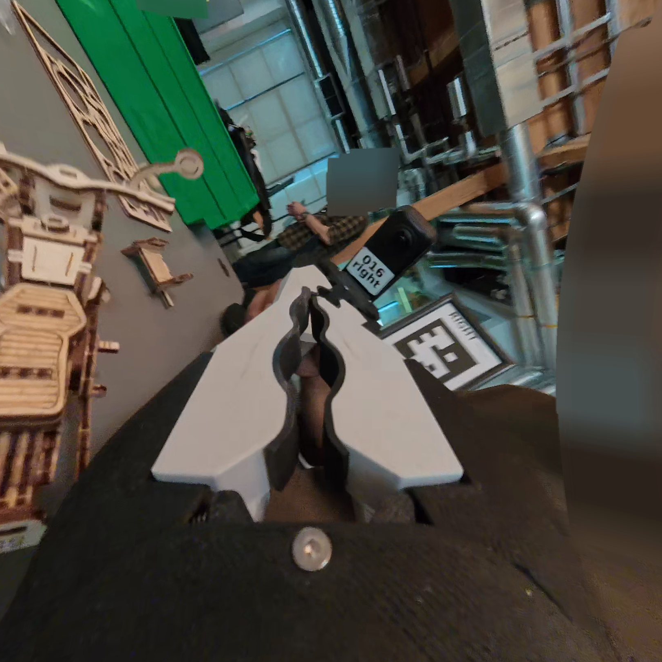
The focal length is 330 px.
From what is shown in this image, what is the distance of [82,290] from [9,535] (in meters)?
0.061

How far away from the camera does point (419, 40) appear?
3.652 meters

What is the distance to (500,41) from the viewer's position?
6.997ft

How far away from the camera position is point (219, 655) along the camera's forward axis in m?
0.040

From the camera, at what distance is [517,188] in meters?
2.593

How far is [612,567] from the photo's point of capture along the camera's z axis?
192mm

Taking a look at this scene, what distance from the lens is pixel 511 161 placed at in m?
2.500

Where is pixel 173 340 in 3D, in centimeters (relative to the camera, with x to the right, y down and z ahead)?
(-11.5, 0.7, 23.3)

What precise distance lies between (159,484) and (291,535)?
0.093 feet

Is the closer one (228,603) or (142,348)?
(228,603)

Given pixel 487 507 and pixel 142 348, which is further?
pixel 142 348

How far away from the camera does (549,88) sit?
2751 mm

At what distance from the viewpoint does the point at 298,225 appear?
2.398 meters

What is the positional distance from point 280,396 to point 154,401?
31mm

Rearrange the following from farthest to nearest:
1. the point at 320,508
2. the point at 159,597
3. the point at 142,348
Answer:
the point at 320,508, the point at 142,348, the point at 159,597

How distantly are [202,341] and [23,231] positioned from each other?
0.672ft

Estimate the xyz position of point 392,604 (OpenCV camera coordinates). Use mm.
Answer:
(8, 37, 46)

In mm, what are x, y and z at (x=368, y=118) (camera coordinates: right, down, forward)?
(532, -3162, 4875)

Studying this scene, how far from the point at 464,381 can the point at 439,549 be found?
828 millimetres

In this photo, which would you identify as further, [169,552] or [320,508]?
[320,508]

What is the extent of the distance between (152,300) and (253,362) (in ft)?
0.580

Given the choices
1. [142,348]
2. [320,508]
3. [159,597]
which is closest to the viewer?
[159,597]

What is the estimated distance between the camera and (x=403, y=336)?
0.884 m
